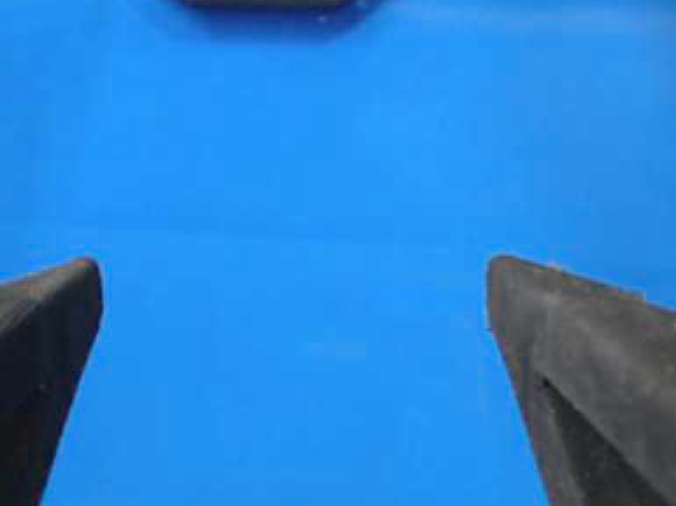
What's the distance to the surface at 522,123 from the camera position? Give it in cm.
61.1 centimeters
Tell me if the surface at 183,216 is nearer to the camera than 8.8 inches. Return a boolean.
False
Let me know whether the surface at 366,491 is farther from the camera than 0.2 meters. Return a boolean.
True
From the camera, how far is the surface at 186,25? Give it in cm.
65.2 centimeters
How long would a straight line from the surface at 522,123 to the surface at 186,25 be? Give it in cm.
19.9 centimeters
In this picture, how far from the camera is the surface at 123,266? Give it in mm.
522 millimeters
